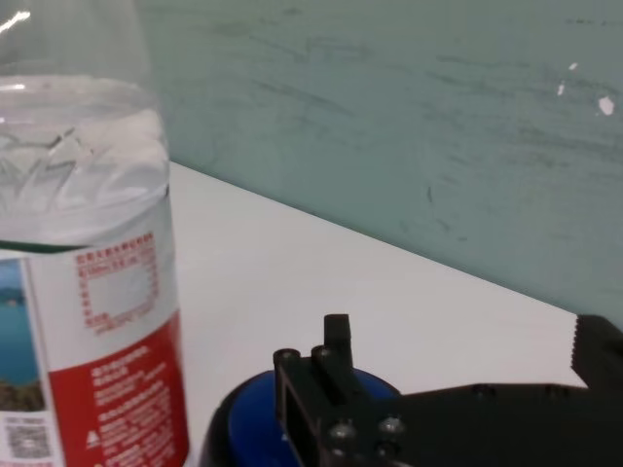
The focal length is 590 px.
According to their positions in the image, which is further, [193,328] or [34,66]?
[193,328]

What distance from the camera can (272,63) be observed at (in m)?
0.50

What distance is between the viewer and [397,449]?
0.10 metres

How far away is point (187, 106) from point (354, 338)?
0.38 meters

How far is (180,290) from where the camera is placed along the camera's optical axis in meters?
0.38

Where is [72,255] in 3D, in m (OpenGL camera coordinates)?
(-0.057, -0.003, -0.137)

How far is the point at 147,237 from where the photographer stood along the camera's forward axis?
152 millimetres

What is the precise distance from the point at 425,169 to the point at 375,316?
0.12 m

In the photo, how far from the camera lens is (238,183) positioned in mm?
584

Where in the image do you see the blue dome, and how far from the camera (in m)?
(255,424), 0.208 m

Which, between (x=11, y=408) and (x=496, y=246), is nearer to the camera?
(x=11, y=408)

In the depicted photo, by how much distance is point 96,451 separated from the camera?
157 mm

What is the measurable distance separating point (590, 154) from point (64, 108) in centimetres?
29.0

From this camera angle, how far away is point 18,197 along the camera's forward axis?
130mm

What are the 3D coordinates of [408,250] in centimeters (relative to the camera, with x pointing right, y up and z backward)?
(6.7, -0.7, -44.8)

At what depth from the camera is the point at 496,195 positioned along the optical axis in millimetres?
382

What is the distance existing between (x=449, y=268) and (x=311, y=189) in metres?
0.15

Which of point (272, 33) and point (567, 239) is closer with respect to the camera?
point (567, 239)

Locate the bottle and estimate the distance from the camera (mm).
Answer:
(89,292), 142 mm
